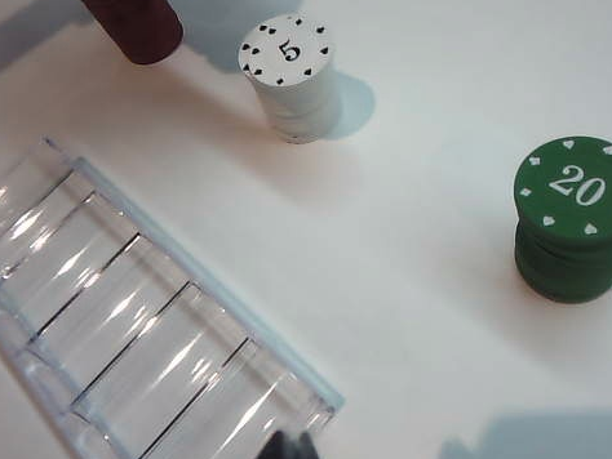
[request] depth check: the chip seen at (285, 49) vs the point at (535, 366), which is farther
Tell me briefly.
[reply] The chip seen at (285, 49), it's more distant.
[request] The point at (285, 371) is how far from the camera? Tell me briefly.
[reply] It's roughly 246mm from the lens.
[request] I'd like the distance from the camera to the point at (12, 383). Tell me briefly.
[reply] Close to 283mm.
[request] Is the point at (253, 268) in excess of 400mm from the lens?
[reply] nope
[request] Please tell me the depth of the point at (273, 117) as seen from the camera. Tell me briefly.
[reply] About 283mm.
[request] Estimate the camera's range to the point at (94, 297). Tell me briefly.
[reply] The depth is 292mm.
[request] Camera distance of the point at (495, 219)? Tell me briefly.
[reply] Somewhere near 246mm.
